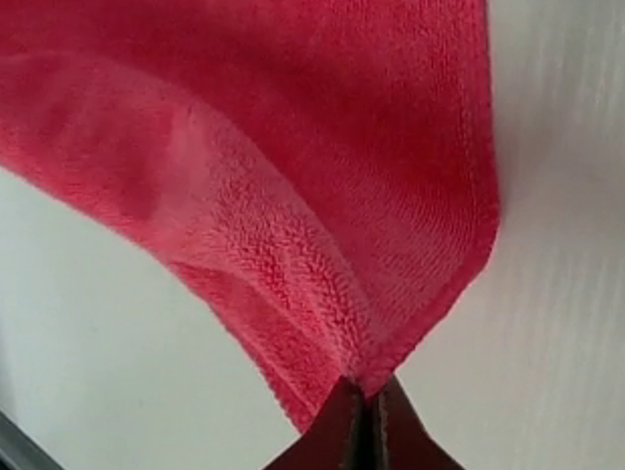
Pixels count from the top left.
**How far is it from the towel at x=170, y=25 over to the spot at pixel x=551, y=299? Answer in a sentence.**
They're about 147 millimetres apart.

**What depth would a depth sensor at the camera report for the spot at pixel x=577, y=59? Tell me briefly.**
Looks like 167 millimetres.

**Tell me how far it is between the spot at pixel x=577, y=59 and the spot at pixel x=105, y=317. Tell me briefly.**
Straight line: 270 millimetres.

**Find the distance between the spot at pixel x=168, y=61 and the spot at pixel x=605, y=269. Tell me briefly.**
Best guess: 147 millimetres.

**How far back from the lens is the towel at x=170, y=25? Tell me briefly.**
Approximately 256 millimetres.

